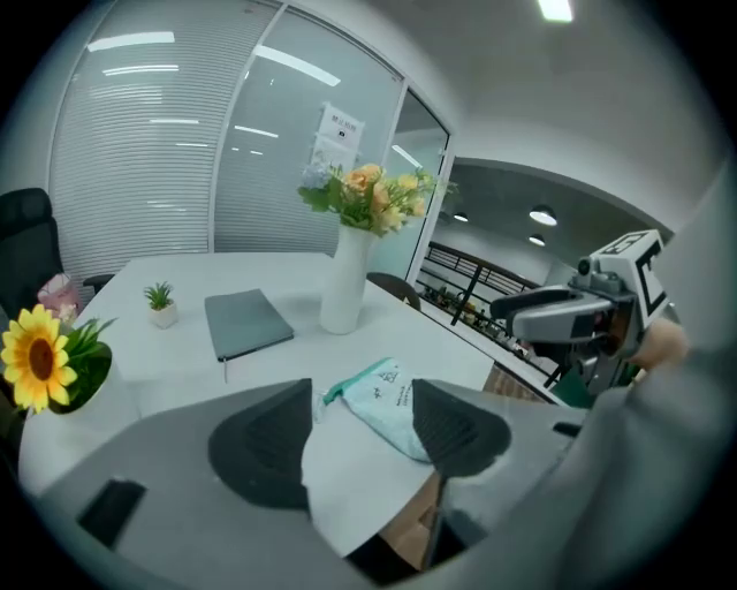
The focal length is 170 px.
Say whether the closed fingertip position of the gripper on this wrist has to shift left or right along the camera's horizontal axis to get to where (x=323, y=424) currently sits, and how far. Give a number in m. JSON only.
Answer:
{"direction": "left", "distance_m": 0.068}

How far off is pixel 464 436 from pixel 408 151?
6.906 ft

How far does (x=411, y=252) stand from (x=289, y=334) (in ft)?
6.924

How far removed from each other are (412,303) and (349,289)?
86.2cm

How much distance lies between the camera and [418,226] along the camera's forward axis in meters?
2.059

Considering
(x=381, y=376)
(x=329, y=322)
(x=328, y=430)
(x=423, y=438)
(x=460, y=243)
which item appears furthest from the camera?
(x=460, y=243)

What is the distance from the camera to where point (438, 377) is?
332mm

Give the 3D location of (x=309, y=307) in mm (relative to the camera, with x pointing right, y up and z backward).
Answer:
(-155, -32, -453)

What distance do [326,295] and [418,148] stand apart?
6.690 ft

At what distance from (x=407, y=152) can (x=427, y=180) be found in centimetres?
177.7

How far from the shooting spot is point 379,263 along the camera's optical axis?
6.663ft

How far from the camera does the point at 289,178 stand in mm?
867

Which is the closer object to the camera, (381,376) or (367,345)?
(381,376)

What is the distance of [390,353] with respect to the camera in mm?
370

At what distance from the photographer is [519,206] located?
2.430m

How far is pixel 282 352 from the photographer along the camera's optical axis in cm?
29.4

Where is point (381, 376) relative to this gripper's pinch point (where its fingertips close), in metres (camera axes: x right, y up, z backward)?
(0.015, -0.073, -0.146)

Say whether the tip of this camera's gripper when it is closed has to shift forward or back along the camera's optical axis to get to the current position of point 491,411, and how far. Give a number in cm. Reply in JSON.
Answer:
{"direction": "back", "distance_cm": 6.6}

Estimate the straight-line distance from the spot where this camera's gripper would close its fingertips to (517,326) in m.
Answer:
0.119

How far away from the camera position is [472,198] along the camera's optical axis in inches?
120.26

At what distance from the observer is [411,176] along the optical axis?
0.232 meters

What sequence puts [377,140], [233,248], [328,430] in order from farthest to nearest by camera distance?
[377,140] > [233,248] > [328,430]

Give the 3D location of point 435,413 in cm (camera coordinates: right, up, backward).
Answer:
(3.2, -5.4, -6.8)

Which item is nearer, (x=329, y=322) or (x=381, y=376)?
(x=381, y=376)

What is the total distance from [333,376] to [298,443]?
0.222 meters

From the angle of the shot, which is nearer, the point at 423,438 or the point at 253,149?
the point at 423,438

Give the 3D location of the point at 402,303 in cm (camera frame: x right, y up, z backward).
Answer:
(13.0, -3.1, -62.9)
